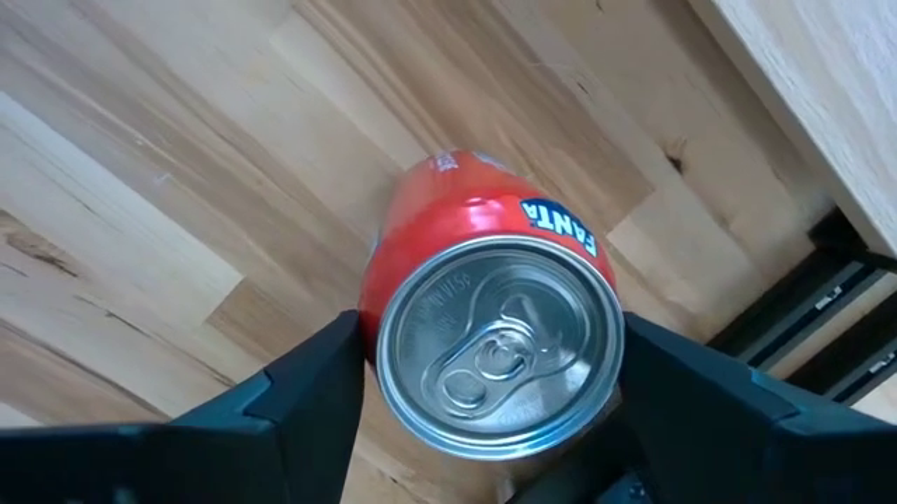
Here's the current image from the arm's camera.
### gripper aperture needed for the Fanta can? (Unit: cm) Use a full sentence.
To grasp the Fanta can, the gripper must open about 5.7 cm.

### Tell me the distance from the viewpoint to the Fanta can. (Unit: cm) Use a full sentence.
The z-distance from the camera to the Fanta can is 9.6 cm.

